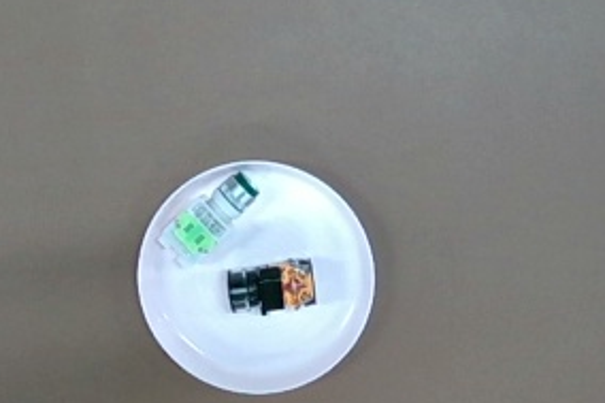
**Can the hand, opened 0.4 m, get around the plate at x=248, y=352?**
yes

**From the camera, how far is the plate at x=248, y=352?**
0.67 m

